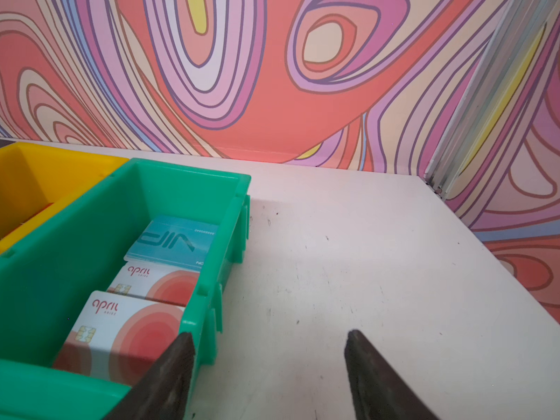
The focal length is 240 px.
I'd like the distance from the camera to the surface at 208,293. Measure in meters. I'd say 0.123 metres.
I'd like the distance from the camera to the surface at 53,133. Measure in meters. I'd say 0.438 metres.
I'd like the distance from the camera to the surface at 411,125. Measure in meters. I'd say 0.438 metres.
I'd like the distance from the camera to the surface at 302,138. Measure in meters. I'd say 0.448 metres.
